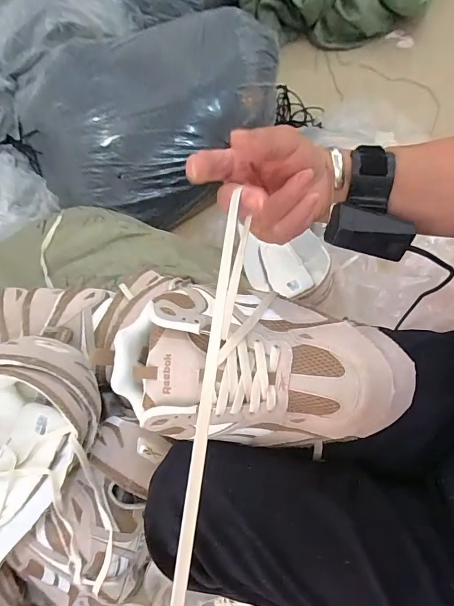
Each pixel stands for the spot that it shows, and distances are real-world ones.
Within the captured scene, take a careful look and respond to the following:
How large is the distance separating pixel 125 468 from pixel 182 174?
2.067ft

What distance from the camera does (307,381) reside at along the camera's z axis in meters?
0.299

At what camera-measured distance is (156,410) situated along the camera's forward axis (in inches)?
12.49

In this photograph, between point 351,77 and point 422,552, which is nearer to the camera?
point 422,552

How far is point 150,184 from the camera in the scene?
2.855 feet

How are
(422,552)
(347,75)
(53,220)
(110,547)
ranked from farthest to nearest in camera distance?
(347,75) → (53,220) → (110,547) → (422,552)

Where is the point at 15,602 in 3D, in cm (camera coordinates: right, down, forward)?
(-25.1, 36.4, 41.0)

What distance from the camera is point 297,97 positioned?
1.041m

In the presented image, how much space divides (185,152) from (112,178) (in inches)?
6.29

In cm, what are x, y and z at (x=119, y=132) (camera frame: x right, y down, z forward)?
(-20.8, -31.2, 85.8)

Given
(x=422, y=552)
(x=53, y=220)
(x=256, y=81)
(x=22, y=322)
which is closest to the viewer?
(x=422, y=552)

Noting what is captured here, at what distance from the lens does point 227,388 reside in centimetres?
31.4

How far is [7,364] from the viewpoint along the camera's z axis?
0.400 meters

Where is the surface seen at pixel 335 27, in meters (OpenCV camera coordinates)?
(0.301, -0.697, 1.168)

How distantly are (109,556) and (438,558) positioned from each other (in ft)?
1.118

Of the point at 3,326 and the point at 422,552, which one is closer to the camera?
the point at 422,552

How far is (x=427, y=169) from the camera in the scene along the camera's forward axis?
1.096ft

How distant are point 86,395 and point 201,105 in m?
0.679

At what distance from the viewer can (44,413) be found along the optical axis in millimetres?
449

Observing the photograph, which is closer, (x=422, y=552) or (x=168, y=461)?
(x=422, y=552)

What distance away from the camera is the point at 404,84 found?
44.29 inches

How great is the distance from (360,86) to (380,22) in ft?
0.740

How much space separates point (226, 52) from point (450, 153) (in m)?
0.707
